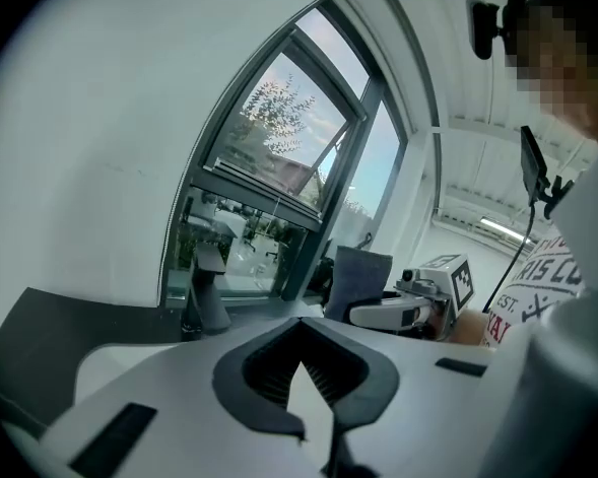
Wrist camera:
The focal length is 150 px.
As seen in the photo, which lies farther from the camera: point (235, 132) or point (278, 246)?
Answer: point (278, 246)
Depth-wise, point (340, 161) or point (189, 338): which comes first?
Answer: point (189, 338)
I'd like the distance from the camera to point (270, 193). (in inches) Digits only.
Answer: 27.4
Determine whether point (238, 139) or point (387, 234) is closer to the camera.
Answer: point (238, 139)
What's the length of the vector from point (270, 193) to point (189, 338)? (in inches) Digits only.
Answer: 24.6
How far from point (387, 234) is point (278, 246)? (in inches) Digits only.
Answer: 45.1
